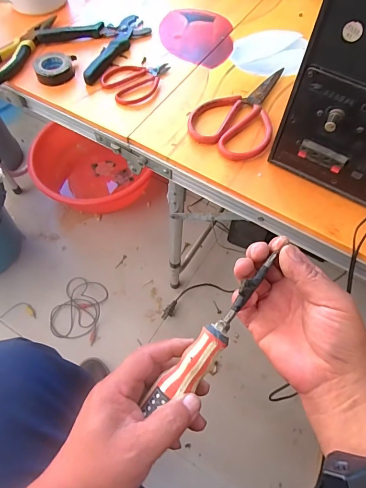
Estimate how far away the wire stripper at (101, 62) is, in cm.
53.5
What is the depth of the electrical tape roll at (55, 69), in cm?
49.2
